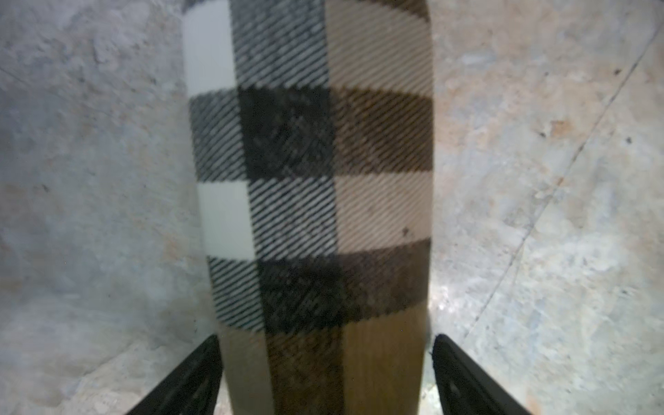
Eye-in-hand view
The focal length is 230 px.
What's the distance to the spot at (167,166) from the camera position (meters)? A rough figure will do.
Looks like 0.08 meters.
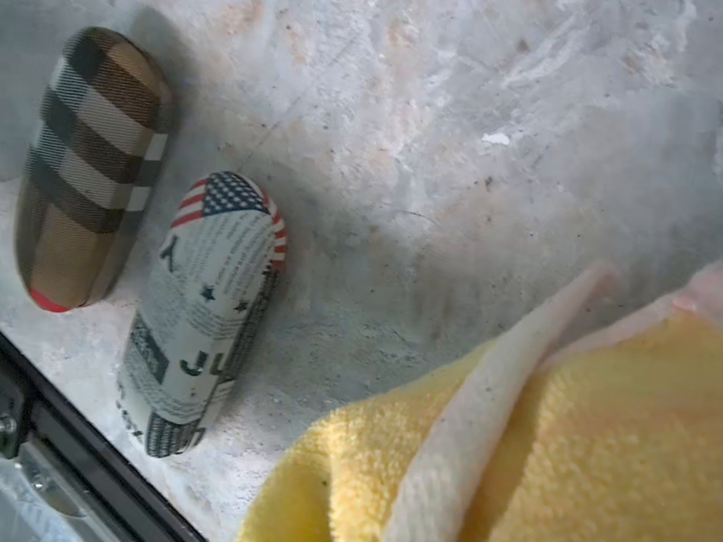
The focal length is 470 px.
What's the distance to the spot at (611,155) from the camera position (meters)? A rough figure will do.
Looks like 0.17 meters.
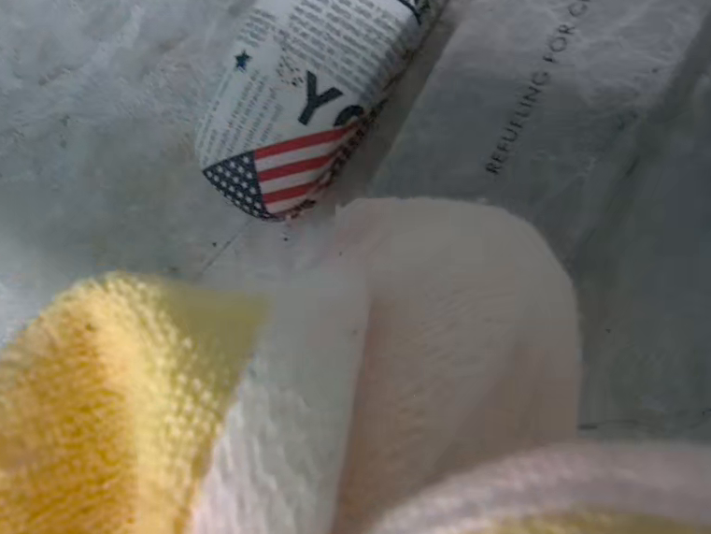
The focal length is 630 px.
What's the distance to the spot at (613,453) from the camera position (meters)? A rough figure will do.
Looks like 0.07 meters.
